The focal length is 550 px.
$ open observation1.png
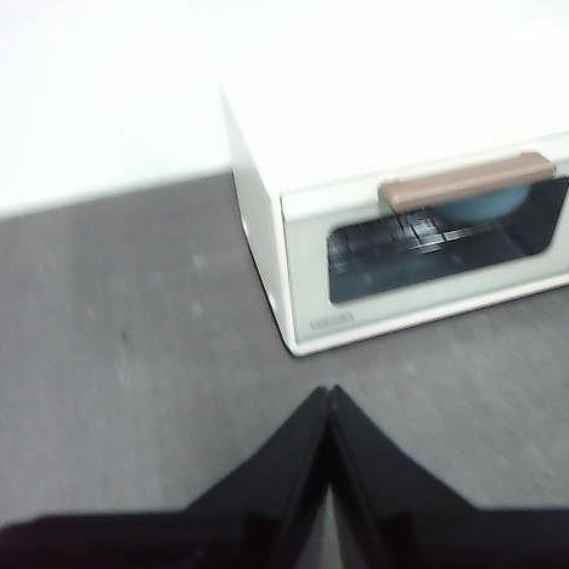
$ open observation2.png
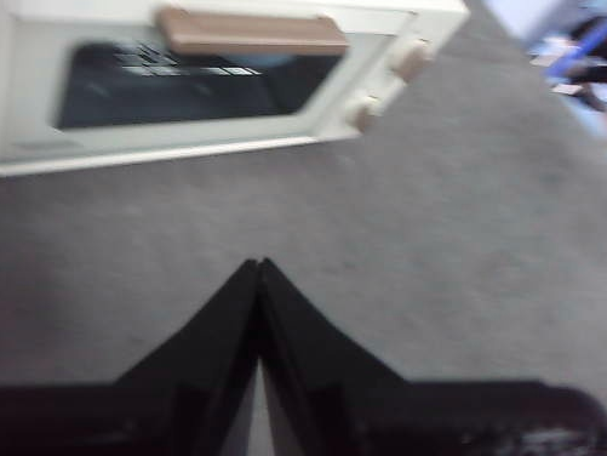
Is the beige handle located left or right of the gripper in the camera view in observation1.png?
right

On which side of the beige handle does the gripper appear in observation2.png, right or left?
right

